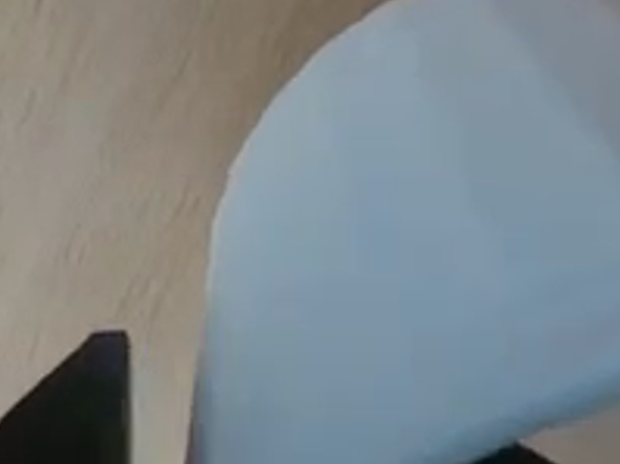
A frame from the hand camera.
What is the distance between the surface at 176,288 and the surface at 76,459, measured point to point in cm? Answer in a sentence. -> A string stretched from the surface at 176,288 to the surface at 76,459 would measure 8 centimeters.
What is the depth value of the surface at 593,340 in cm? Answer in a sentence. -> The surface at 593,340 lies at roughly 7 centimeters from the camera.
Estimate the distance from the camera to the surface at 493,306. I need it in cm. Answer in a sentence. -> From the viewpoint of this photo, the surface at 493,306 is 8 centimeters away.
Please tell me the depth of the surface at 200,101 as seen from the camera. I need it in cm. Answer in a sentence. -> The camera's distance to the surface at 200,101 comes out to 14 centimeters.
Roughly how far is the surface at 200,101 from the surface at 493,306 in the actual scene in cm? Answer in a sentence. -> The surface at 200,101 and the surface at 493,306 are 7 centimeters apart.
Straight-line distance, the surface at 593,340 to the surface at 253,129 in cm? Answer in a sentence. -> The distance of the surface at 593,340 from the surface at 253,129 is about 7 centimeters.
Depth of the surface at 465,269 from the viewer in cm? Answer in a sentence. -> The surface at 465,269 is at a depth of 8 centimeters.
